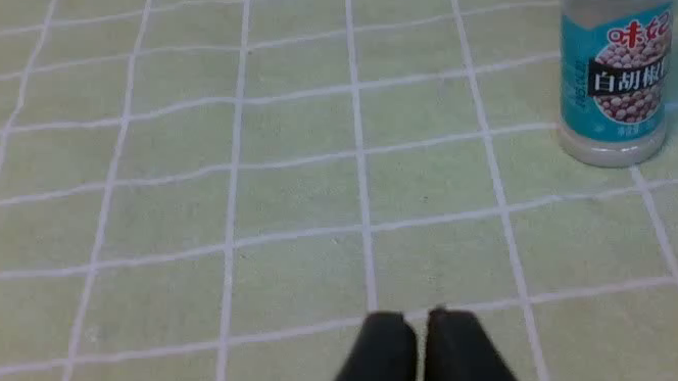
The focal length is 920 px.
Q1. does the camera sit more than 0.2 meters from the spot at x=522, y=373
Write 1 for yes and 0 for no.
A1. 1

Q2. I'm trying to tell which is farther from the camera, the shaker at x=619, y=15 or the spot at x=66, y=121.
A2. spot at x=66, y=121

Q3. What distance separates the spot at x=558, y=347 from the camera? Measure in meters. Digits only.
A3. 0.274

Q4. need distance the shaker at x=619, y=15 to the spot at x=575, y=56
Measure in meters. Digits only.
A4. 0.024

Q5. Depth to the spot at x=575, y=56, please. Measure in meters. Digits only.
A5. 0.299

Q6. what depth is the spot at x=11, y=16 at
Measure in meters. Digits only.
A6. 0.457

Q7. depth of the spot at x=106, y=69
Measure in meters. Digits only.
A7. 0.412

